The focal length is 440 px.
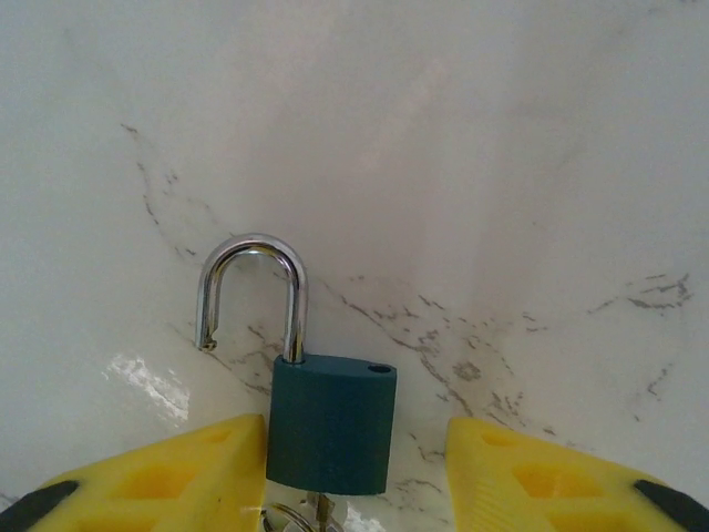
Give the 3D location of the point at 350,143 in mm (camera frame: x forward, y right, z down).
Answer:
(88, -1, -26)

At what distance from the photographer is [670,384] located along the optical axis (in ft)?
0.31

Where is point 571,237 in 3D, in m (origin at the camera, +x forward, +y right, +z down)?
(0.091, 0.045, -0.007)

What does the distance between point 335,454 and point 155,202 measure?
62 mm

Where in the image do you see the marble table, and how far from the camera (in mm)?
(499, 167), 89 mm

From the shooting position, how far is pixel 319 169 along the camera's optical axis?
8.9 centimetres

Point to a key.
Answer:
[321,511]

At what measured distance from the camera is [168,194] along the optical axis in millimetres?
89

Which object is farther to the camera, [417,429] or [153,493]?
[417,429]

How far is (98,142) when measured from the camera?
88mm

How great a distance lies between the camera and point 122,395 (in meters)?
0.09

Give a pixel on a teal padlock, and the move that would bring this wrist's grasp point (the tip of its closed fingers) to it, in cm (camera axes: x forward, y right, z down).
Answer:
[332, 423], offset (-1.1, -0.5, -0.7)

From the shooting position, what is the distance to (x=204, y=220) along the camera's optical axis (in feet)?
0.29

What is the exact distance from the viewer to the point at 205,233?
0.294 ft

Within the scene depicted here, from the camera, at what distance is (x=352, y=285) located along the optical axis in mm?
91

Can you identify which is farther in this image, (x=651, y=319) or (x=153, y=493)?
(x=651, y=319)

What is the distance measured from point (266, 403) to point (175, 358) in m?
0.02

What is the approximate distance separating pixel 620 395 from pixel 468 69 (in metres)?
0.08

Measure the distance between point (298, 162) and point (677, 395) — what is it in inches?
3.78
